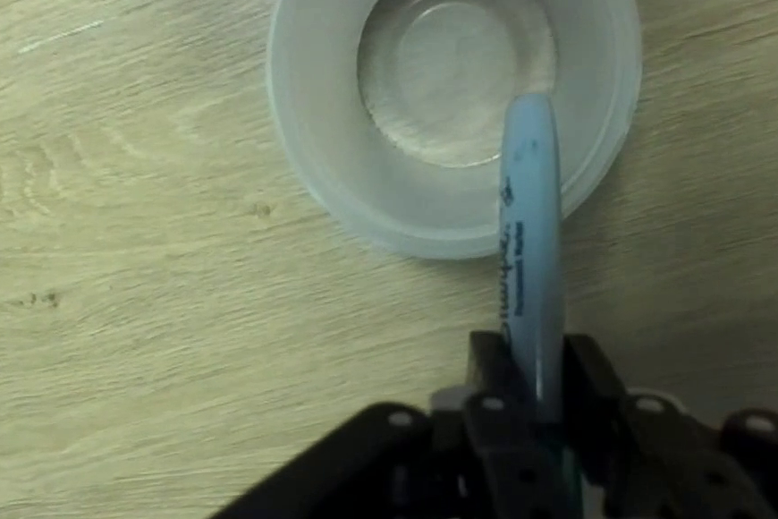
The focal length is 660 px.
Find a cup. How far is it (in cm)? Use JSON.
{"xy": [398, 71], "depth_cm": 27.1}
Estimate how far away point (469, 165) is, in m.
0.28
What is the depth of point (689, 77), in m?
0.26
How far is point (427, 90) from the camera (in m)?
0.27
